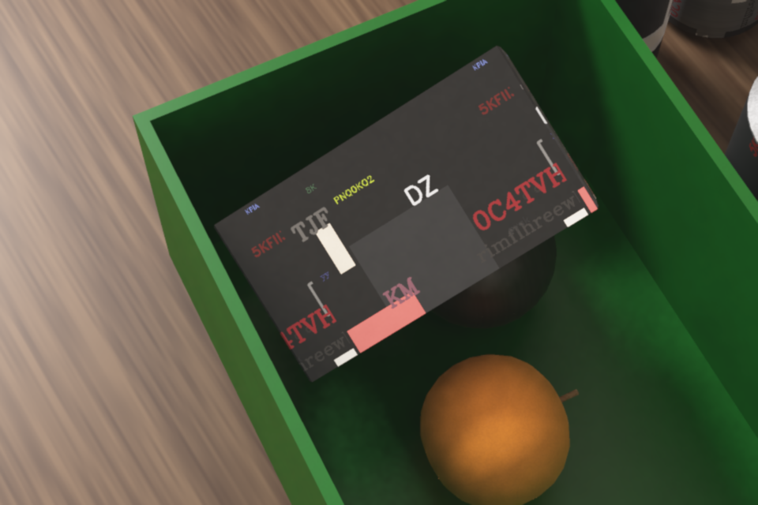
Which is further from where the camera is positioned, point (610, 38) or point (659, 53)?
point (659, 53)

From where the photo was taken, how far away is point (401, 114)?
0.555 m

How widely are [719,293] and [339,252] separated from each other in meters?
0.170

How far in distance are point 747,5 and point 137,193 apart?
0.309 m

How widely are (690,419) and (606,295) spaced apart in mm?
69

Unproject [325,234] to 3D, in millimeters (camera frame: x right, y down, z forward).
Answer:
(-20, -7, 563)

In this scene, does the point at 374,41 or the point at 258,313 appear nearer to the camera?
the point at 374,41

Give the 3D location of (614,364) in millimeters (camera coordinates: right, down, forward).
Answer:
(106, 50, 666)

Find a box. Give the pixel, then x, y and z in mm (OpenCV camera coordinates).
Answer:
(407,214), at (11, -14, 558)

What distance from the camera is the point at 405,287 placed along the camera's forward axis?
1.840 ft

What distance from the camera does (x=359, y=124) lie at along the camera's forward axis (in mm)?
665

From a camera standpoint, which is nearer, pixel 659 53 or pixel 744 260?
pixel 744 260

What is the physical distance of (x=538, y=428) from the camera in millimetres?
589

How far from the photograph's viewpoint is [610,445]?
2.126 feet

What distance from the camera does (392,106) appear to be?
0.666 metres

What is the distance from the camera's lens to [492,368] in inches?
23.65

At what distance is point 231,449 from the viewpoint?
0.650m

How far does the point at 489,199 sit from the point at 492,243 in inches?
0.65
